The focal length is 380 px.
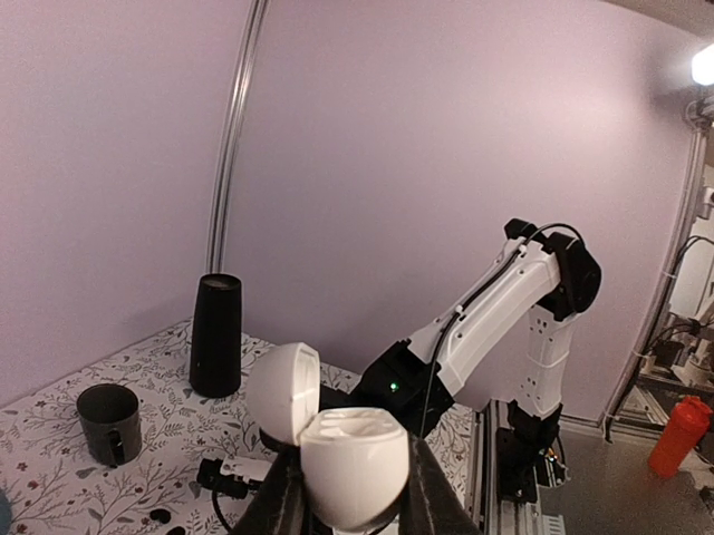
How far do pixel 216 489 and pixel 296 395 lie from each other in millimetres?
334

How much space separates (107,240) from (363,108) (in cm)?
57.4

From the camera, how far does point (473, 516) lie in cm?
45.3

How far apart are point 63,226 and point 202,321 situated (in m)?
0.29

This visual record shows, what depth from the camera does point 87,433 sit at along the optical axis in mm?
382

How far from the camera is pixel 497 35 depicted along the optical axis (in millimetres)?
645

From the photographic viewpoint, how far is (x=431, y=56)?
0.70 metres

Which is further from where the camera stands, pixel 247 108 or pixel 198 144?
pixel 247 108

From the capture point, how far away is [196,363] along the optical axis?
609 millimetres

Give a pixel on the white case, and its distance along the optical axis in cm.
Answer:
[348,461], 6.6 cm

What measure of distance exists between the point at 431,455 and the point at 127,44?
719mm

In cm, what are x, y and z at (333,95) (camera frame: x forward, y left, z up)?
(77.7, 4.5, 36.7)

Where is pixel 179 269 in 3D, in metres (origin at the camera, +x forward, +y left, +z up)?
(0.820, 0.404, -0.015)

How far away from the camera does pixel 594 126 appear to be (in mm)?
619

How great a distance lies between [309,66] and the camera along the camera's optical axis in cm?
78.0

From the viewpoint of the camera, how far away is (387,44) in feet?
2.36

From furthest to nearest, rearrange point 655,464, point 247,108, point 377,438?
1. point 247,108
2. point 655,464
3. point 377,438

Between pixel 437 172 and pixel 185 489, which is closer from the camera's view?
pixel 185 489
